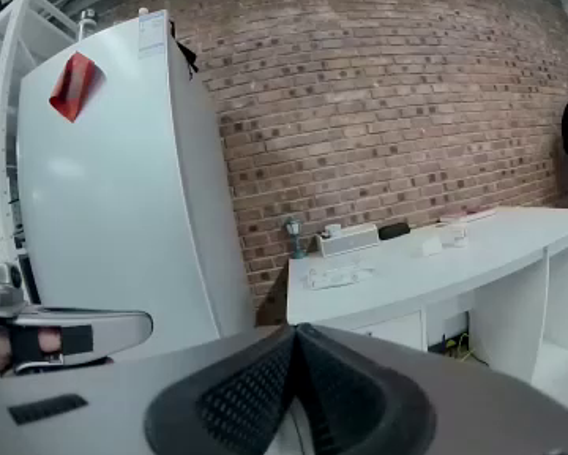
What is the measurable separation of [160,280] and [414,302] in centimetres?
56.0

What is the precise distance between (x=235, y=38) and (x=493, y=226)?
4.750ft

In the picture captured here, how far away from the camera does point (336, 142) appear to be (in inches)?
40.79

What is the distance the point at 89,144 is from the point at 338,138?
3.090 ft

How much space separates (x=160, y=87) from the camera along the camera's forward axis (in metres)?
0.437

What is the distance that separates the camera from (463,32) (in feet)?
3.100

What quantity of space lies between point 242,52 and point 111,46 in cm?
74.0

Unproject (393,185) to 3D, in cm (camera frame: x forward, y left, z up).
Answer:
(105.4, -52.2, 19.6)

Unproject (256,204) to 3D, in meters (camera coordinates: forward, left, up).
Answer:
(1.069, 0.125, 0.103)

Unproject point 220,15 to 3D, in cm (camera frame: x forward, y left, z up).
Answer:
(96.4, 35.3, 110.1)

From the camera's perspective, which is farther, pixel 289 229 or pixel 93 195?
pixel 289 229

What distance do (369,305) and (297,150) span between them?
0.767 meters

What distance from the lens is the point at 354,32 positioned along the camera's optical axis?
97.0cm

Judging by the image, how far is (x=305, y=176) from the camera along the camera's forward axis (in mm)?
1054

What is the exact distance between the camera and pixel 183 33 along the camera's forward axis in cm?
97.7

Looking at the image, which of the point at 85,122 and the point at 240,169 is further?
the point at 240,169

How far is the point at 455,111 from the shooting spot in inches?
39.61

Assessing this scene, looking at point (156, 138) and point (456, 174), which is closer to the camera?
point (156, 138)

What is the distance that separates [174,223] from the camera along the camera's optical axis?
1.541 ft

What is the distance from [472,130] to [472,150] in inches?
4.63

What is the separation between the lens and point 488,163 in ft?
3.390
